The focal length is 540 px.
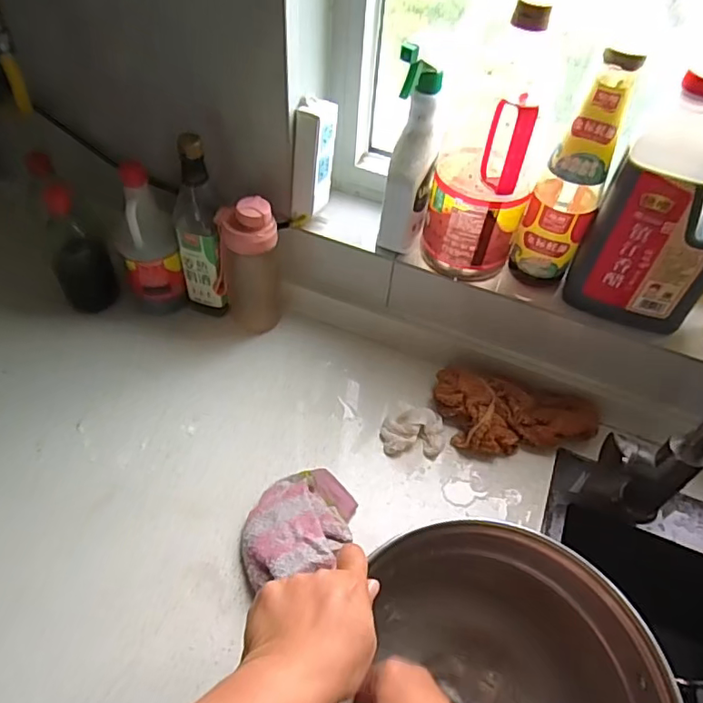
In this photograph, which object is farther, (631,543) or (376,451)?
(631,543)

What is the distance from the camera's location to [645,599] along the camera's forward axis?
3.043ft

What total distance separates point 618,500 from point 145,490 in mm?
555

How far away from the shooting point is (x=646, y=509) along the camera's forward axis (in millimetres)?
643

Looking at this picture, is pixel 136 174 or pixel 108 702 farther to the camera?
pixel 136 174

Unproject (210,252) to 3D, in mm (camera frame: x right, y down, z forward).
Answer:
(-183, -129, 707)

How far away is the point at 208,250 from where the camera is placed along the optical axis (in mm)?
705

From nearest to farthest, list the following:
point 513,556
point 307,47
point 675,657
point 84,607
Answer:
1. point 513,556
2. point 84,607
3. point 307,47
4. point 675,657

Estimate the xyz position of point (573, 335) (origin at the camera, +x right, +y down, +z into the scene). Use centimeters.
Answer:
(29.1, -2.1, 71.3)

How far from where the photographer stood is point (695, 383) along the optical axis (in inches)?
25.39

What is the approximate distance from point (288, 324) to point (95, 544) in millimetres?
374

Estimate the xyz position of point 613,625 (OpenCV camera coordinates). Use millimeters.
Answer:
(207, 216, 430)

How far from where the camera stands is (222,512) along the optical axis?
0.608 m

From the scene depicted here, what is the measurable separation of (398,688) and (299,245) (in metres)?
0.522

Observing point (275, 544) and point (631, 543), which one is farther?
point (631, 543)

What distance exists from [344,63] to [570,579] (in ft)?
2.024

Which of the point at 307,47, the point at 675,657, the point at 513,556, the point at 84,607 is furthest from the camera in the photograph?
the point at 675,657

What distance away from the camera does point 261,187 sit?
0.709 metres

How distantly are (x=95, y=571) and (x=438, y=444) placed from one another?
0.408 m

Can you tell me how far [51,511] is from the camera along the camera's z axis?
60.4cm

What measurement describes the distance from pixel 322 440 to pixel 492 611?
0.273 m

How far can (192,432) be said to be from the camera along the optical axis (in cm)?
67.6

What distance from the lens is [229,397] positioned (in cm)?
72.9
